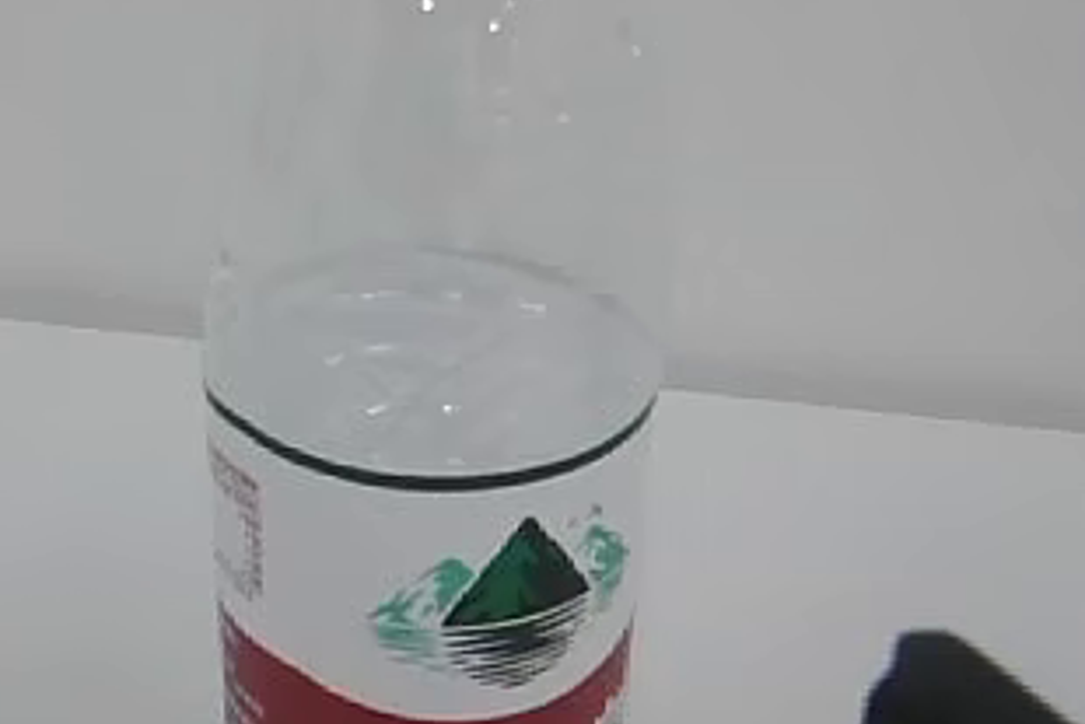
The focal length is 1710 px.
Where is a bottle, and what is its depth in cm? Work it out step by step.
Position in the image: (432, 362)
Endpoints: (208, 349), (656, 349)
Size in pixels = 656 - 208 = 448 px
True size ≈ 6.0 cm
Depth = focal length · true size / size in pixels = 1710 · 6.0 / 448 = 22.9 cm
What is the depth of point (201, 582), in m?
0.407
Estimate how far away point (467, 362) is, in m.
0.214
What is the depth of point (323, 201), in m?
0.212
